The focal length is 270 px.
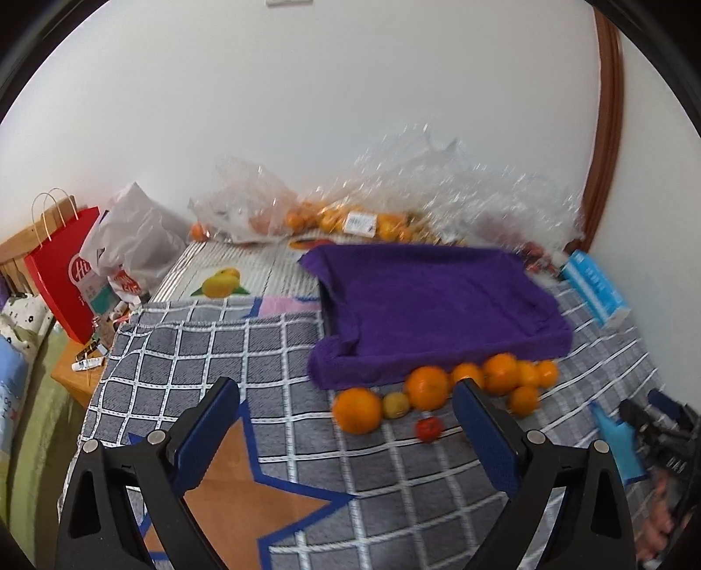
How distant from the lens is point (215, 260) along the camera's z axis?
40.0 centimetres

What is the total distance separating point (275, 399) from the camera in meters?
0.23

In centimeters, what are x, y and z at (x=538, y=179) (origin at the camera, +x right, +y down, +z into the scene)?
(29.5, -19.1, 30.2)

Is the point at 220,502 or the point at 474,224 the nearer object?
the point at 220,502

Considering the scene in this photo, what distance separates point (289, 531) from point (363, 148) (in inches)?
22.47

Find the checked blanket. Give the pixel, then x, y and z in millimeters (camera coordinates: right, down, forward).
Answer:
(210, 350), at (-149, 51, 267)

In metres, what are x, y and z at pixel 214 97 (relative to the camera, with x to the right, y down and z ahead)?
(-0.257, -0.404, 0.360)

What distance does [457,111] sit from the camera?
40.2 cm

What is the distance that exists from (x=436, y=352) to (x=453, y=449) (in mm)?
92

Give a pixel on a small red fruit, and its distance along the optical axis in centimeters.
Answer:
[430, 429], 20.0 centimeters

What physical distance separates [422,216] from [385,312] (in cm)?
23.8

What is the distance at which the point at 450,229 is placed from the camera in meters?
0.45

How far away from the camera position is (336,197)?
0.46 metres

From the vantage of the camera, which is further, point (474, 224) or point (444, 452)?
point (474, 224)

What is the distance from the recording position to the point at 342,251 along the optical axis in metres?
0.38

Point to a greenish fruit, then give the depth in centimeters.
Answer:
(397, 404), 21.8 centimeters

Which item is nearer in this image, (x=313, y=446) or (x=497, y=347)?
(x=313, y=446)

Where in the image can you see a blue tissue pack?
[596, 289]

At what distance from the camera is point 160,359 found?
244 millimetres

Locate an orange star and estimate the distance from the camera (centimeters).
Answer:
[246, 504], 15.2 centimeters

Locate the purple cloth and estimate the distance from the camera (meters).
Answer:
(434, 302), 0.344 meters

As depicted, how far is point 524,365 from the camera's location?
24.3 centimetres

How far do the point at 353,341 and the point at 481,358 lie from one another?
136 mm
